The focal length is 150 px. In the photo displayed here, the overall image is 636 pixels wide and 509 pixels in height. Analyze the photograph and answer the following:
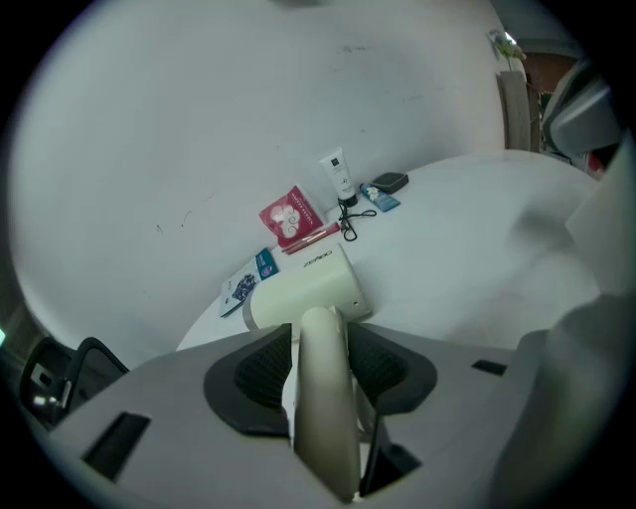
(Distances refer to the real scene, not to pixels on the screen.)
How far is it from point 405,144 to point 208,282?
607mm

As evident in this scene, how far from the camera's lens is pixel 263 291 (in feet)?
0.421

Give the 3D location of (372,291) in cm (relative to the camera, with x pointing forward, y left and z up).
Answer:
(16.1, -6.0, -4.5)

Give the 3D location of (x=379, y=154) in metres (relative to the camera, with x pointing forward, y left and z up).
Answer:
(0.296, -0.139, 0.225)

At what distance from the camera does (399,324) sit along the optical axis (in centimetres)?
12.2

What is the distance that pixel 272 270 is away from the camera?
0.878 feet

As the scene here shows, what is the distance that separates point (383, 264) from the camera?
0.178 meters

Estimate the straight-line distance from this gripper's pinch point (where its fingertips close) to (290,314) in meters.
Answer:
0.037

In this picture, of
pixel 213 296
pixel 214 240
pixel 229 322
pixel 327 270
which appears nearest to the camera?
pixel 327 270

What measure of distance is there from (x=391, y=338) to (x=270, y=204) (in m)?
0.300

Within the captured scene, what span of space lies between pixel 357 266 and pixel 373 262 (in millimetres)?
22

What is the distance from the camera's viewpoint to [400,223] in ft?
0.695

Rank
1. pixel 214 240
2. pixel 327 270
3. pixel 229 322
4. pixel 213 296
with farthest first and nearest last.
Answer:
pixel 213 296
pixel 214 240
pixel 229 322
pixel 327 270

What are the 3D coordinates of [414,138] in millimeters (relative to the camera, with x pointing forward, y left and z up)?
(293, -248, 293)

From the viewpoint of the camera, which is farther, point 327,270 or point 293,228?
point 293,228

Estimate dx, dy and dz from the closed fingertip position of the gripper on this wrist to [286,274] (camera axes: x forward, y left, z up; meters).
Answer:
(0.021, 0.037, 0.033)

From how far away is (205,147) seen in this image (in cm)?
20.2

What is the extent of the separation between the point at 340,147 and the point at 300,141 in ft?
0.273

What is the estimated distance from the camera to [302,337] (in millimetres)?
96

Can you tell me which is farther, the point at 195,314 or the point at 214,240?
the point at 195,314

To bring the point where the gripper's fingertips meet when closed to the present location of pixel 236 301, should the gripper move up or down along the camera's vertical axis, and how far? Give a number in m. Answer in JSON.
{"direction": "down", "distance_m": 0.040}

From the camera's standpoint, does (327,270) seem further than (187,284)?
No

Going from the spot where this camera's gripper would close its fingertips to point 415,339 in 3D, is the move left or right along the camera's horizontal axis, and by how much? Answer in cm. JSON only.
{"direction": "right", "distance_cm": 3.8}

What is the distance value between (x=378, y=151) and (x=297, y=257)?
29.8 centimetres

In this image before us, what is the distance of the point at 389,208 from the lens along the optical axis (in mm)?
244

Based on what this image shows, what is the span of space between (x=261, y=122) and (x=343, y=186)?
7.77 inches

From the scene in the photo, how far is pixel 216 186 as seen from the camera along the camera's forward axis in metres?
0.243
